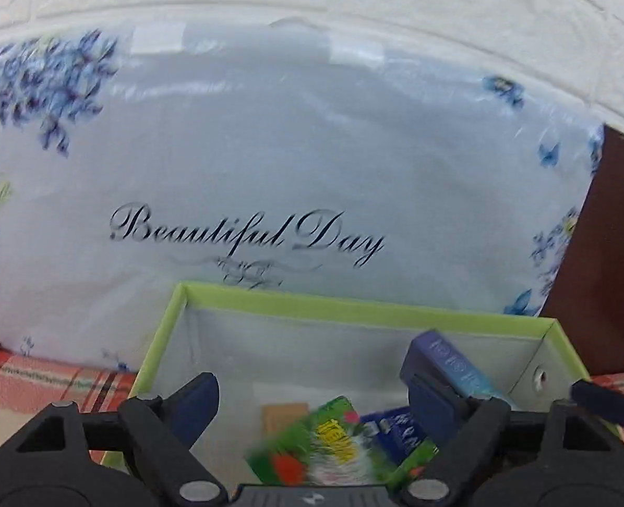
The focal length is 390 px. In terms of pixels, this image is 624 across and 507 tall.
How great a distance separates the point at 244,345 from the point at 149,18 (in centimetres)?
22.3

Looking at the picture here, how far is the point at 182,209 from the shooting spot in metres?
0.221

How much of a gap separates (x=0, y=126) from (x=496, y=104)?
30.7 centimetres

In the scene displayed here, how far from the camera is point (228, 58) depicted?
7.19 inches

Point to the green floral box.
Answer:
(319, 447)

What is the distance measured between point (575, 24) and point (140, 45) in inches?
11.08

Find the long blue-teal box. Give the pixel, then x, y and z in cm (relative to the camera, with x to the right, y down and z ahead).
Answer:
(454, 366), at (8.3, 6.5, 20.7)

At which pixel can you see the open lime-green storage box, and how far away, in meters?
(360, 304), 0.247 meters

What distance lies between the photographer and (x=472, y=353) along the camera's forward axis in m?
0.266

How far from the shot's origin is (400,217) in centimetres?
23.3

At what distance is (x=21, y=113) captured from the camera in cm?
17.8

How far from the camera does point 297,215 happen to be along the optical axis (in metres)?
0.228

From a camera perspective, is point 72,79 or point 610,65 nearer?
point 72,79

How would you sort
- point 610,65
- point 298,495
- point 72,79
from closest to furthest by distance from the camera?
point 298,495
point 72,79
point 610,65

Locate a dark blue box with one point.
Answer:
(397, 429)

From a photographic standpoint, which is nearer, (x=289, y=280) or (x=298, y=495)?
(x=298, y=495)

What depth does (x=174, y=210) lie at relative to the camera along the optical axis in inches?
8.70

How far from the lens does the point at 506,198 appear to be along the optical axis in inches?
9.07

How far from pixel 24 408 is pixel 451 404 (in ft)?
0.987

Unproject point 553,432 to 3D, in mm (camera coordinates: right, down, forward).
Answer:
(56, 40, 69)

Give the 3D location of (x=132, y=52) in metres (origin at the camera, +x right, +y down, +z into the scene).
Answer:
(-0.096, -0.111, 0.174)
